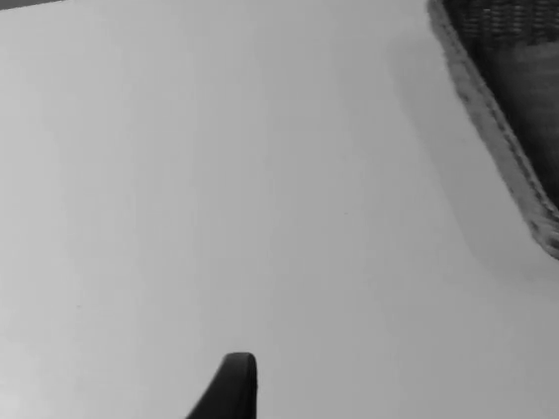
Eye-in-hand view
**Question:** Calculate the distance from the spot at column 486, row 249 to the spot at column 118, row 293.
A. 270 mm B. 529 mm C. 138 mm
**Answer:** A

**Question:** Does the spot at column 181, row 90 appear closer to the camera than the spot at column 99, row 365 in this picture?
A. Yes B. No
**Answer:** B

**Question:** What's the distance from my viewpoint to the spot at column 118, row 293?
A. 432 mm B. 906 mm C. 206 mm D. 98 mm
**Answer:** A

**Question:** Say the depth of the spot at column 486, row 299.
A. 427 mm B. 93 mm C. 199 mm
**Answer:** A

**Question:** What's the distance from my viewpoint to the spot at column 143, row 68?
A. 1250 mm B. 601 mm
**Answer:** B

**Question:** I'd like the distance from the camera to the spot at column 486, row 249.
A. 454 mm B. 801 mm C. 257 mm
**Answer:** A

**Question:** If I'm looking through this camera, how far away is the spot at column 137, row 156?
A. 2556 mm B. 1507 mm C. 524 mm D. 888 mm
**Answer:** C

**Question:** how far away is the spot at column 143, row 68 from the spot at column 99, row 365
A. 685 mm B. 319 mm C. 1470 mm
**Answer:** B

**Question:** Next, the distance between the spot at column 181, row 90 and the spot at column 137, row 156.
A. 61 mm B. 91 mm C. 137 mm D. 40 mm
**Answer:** B

